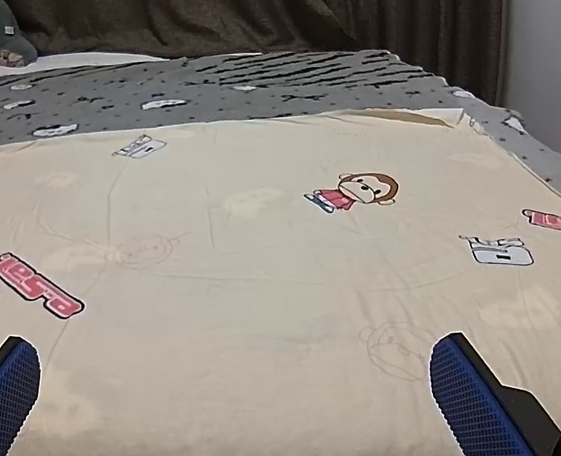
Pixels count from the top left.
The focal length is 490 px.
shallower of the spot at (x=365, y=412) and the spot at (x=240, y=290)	The spot at (x=365, y=412)
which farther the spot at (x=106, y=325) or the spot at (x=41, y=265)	The spot at (x=41, y=265)
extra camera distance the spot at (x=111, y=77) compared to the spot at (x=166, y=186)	26.2 inches
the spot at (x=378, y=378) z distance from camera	12.9 inches
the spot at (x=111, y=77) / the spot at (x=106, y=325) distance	42.7 inches
